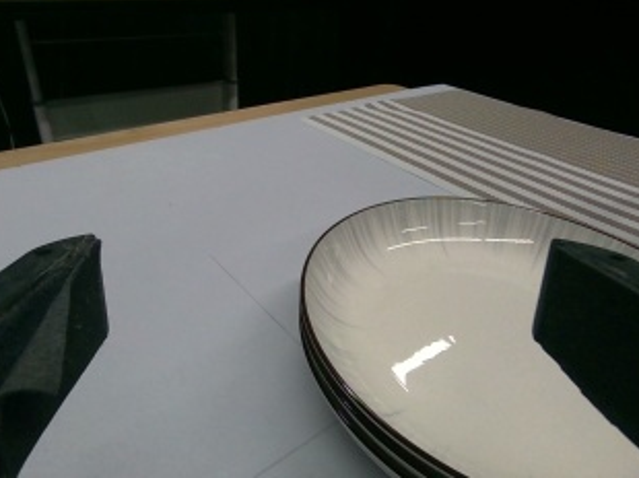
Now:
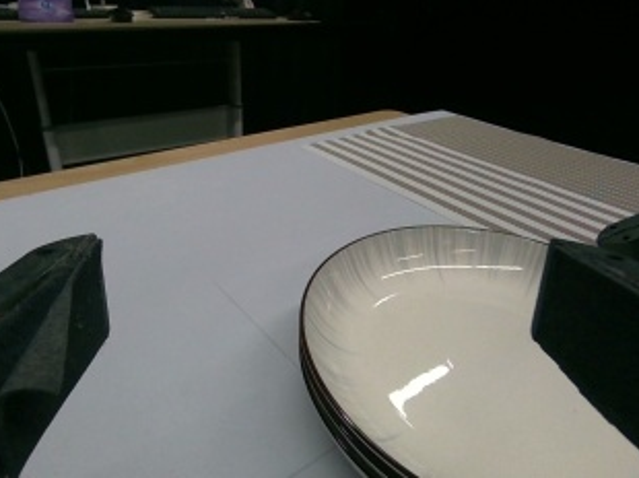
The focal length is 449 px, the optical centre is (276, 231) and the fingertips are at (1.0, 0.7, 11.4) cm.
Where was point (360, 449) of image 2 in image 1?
[365, 423]
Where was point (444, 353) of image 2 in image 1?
[448, 326]
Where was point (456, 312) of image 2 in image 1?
[460, 285]
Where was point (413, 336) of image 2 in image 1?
[416, 310]
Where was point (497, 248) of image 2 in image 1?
[503, 220]
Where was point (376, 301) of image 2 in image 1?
[378, 274]
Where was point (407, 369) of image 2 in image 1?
[410, 343]
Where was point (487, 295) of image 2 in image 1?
[493, 268]
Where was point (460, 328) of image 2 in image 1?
[465, 301]
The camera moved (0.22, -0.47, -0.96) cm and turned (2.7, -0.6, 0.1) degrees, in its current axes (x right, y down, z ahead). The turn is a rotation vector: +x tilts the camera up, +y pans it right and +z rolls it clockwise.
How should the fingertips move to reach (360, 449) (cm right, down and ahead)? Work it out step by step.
Same point in image 1: (365, 423)
Lens distortion: small
Corrected for the turn = (365, 423) rotated by (-2.7, 0.6, -0.1) degrees = (372, 449)
Disparity in x = 372 − 360 = 12 px
Pixels from centre = 372 − 276 = 96 px
Depth = (focal length × move right − pixels from centre × move ahead) / disparity = (449 × 0.22 − 96 × (-0.96)) / 12 = (98.78 − (-92.16)) / 12 = 190.94 / 12 = 15.9 cm
Right of the camera = (x − centre x) × depth / focal length = (360 − 276) × 15.9 / 449 = 3.0 cm
Down from the camera = (y − centre y) × depth / focal length = (449 − 231) × 15.9 / 449 = 7.7 cm
From the fingertips = (right, down, depth) − fingertips = (3.0, 7.7, 15.9) − (1.0, 0.7, 11.4) = (2.0, 7.0, 4.5) cm
Is that point where the fingertips would close? no
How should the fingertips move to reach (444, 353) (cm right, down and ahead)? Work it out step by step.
Same point in image 1: (448, 326)
Lens distortion: small
Corrected for the turn = (448, 326) rotated by (-2.7, 0.6, -0.1) degrees = (456, 348)
Disparity in x = 456 − 444 = 12 px
Pixels from centre = 456 − 276 = 180 px
Depth = (focal length × move right − pixels from centre × move ahead) / disparity = (449 × 0.22 − 180 × (-0.96)) / 12 = (98.78 − (-172.8)) / 12 = 271.58 / 12 = 22.6 cm
Right of the camera = (x − centre x) × depth / focal length = (444 − 276) × 22.6 / 449 = 8.5 cm
Down from the camera = (y − centre y) × depth / focal length = (353 − 231) × 22.6 / 449 = 6.1 cm
From the fingertips = (right, down, depth) − fingertips = (8.5, 6.1, 22.6) − (1.0, 0.7, 11.4) = (7.5, 5.4, 11.2) cm
Is that point where the fingertips would close? no
